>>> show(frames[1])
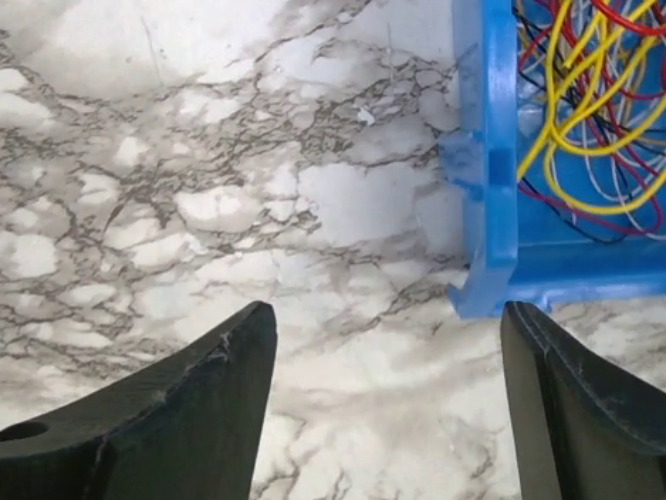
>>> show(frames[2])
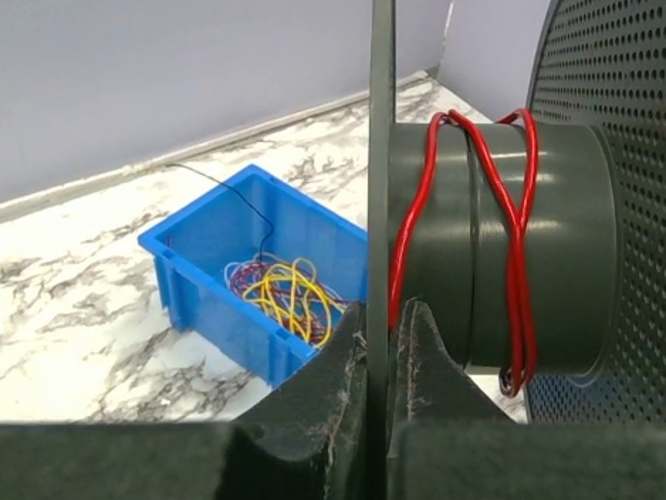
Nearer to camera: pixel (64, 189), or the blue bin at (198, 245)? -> blue bin at (198, 245)
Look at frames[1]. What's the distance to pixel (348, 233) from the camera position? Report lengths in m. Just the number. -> 0.308
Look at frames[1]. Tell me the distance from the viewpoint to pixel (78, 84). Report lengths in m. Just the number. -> 0.301
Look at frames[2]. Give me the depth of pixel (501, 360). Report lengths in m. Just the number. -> 0.164
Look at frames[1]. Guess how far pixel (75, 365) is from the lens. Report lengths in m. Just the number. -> 0.324
